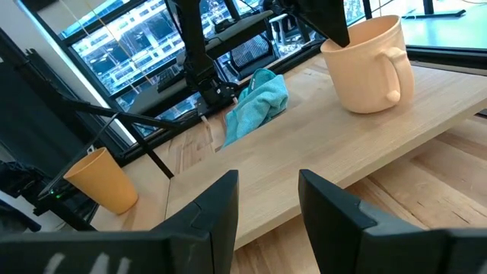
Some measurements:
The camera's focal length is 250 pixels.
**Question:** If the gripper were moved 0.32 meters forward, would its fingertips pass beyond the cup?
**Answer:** Yep.

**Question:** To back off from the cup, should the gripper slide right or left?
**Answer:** Left.

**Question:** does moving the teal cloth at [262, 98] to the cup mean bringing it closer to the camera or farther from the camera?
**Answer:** Closer.

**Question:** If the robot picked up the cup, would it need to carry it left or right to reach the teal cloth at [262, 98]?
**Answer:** Left.

